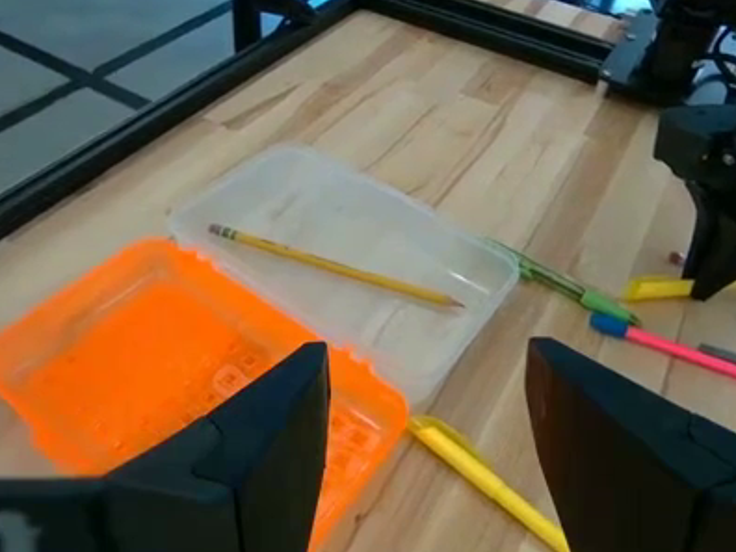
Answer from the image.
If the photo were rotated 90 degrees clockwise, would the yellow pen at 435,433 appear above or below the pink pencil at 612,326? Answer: Above
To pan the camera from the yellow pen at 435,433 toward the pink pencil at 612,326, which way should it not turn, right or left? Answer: Left
